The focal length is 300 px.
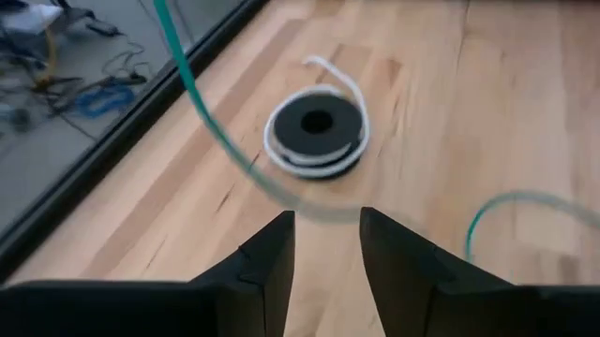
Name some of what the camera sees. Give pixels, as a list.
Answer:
- teal strand [200,104]

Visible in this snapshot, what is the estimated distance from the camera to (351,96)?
0.965 feet

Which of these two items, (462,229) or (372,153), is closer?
(462,229)

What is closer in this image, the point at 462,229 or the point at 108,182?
the point at 462,229

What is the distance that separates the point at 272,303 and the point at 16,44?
2.777 meters

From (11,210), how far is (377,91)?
5.511ft

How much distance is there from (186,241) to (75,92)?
2064mm

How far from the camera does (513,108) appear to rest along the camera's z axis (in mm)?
257

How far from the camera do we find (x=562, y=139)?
232 millimetres

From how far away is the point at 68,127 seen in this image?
5.182 feet

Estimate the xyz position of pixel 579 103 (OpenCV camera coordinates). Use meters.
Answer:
(0.231, -0.057, 0.250)

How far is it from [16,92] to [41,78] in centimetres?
16.1

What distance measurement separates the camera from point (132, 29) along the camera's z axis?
2.179 metres

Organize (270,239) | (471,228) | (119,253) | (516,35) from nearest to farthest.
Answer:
(270,239), (471,228), (119,253), (516,35)

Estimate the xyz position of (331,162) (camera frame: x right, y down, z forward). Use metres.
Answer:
(0.023, -0.007, 0.237)

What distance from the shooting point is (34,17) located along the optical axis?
2036 mm

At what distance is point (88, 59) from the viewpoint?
6.578 feet

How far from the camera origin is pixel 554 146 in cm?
22.9
